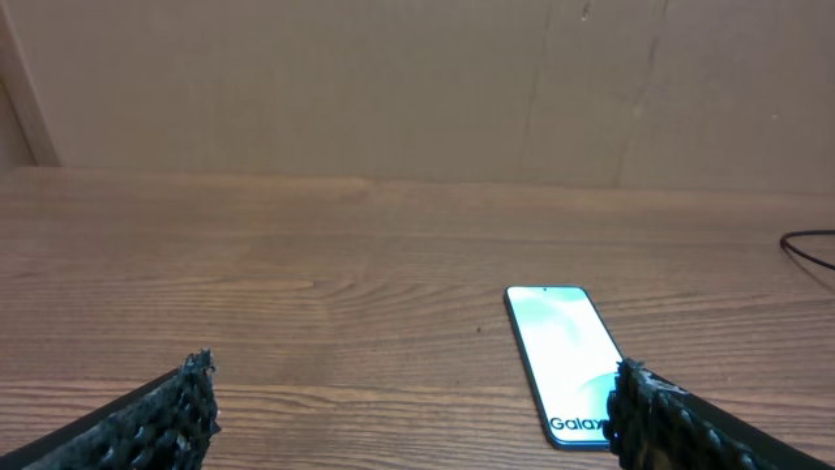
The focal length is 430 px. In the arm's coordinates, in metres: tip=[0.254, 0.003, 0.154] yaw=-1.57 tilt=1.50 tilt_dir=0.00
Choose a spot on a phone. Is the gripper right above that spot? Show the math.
Phone: pixel (569, 351)
Where the gripper would land: below the image
Offset right in the image ≈ 0.127 m
Offset up in the image ≈ 0.172 m
Image right, in the arm's axes = (cos(yaw), sin(yaw)) = (cos(-1.57), sin(-1.57)) = (0.001, -1.000)
Image up, in the arm's axes = (-sin(yaw), cos(yaw)) = (1.000, 0.001)
Move = offset right · image right + offset up · image up = 0.127 · (0.001, -1.000) + 0.172 · (1.000, 0.001) = (0.172, -0.127) m
Target = tip + move = (0.254, 0.003) + (0.172, -0.127) = (0.426, -0.124) m
Distance to move = √(0.172² + (-0.127)²) = 0.214 m
Lined up (within 0.02 m)? 0.214 ≥ 0.02, so no
